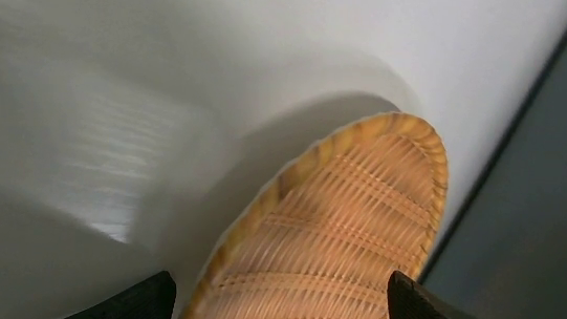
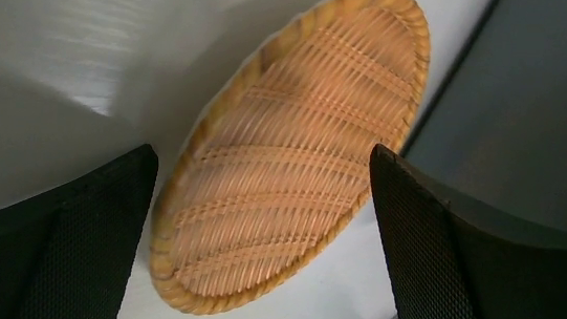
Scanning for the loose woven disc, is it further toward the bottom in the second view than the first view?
no
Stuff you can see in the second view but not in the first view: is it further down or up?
down
